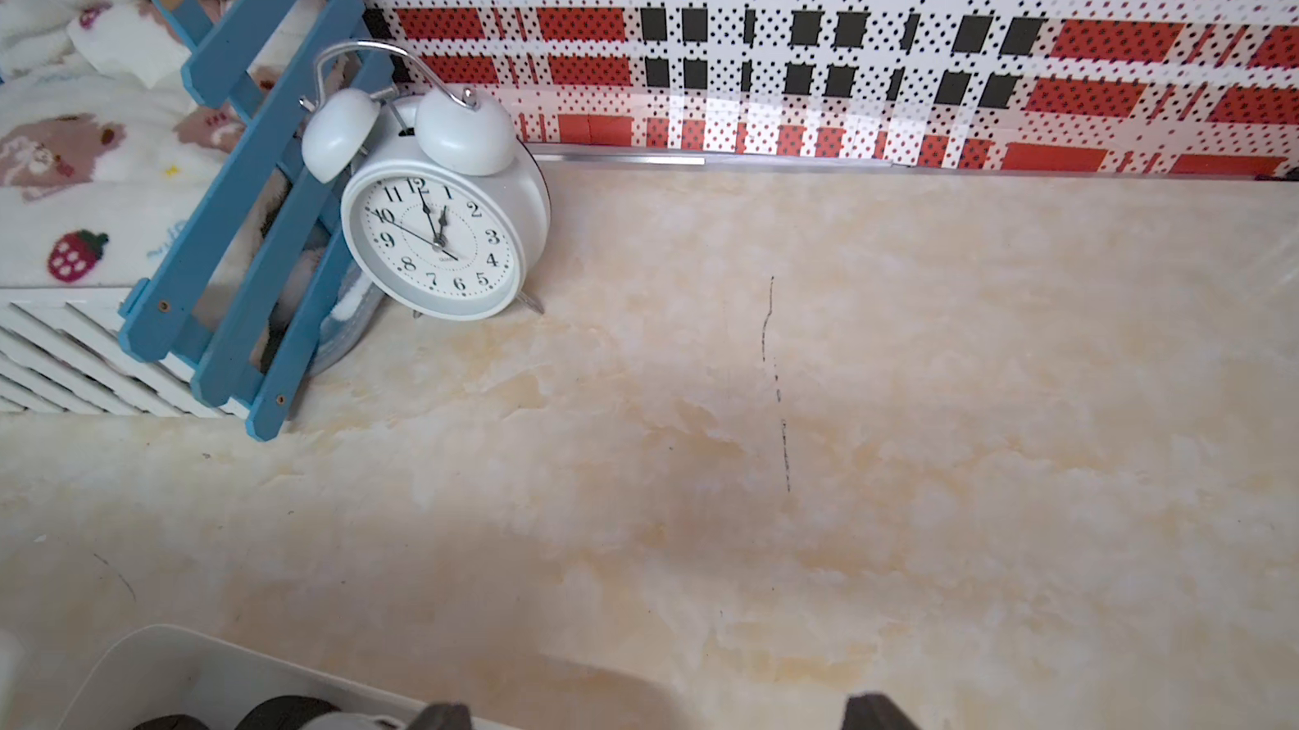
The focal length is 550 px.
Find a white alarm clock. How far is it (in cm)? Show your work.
Pixel: (444, 213)
Endpoints: (342, 226), (516, 136)
Size in the image = sqrt((516 - 342)**2 + (226 - 136)**2) = 196 px
Actual size ~ 11.1 cm
Depth = focal length * actual size / size in the image = 550 * 11.1 / 196 = 31.1 cm
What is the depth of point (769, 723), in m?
0.257
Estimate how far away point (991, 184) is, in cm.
40.3
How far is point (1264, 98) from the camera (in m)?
0.365
